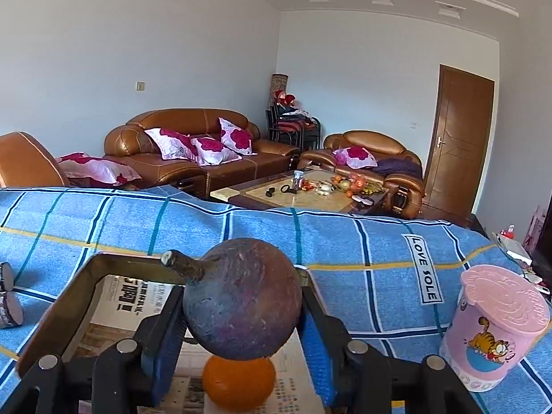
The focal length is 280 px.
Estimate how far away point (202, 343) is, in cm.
9.4
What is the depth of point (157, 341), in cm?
7.5
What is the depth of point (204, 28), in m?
2.752
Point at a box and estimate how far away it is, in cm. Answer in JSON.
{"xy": [71, 298], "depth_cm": 18.8}
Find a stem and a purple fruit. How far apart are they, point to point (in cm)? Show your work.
Stem: pixel (186, 266), depth ≈ 9.0 cm
Purple fruit: pixel (242, 301), depth ≈ 8.9 cm
Offset across the image ≈ 2.2 cm
Depth offset = 9.0 − 8.9 = 0.1 cm
Straight-line distance = √(offset across the image² + depth offset²) = √(2.2² + 0.1²) = 2.2 cm
